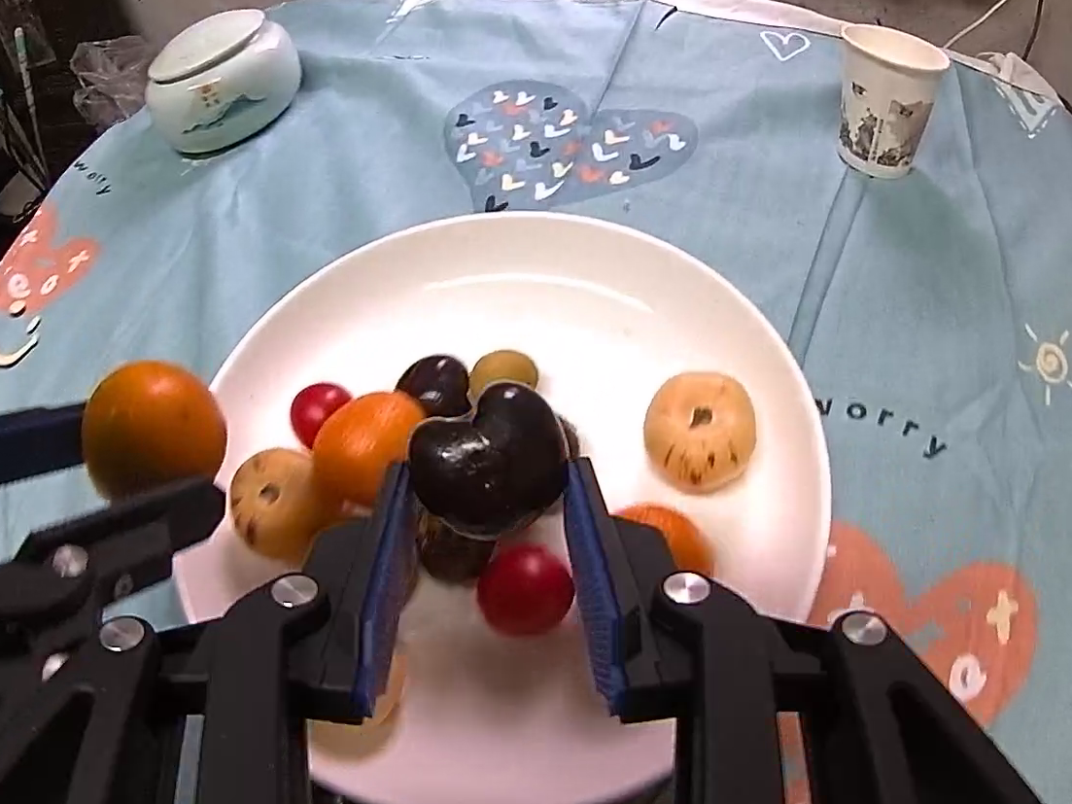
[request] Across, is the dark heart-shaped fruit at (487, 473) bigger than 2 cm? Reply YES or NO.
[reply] YES
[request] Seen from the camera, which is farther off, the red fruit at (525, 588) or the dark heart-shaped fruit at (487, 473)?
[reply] The red fruit
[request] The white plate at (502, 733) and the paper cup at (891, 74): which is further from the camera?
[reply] The paper cup
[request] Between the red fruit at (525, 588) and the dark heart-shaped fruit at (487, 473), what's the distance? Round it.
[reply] ~9 cm
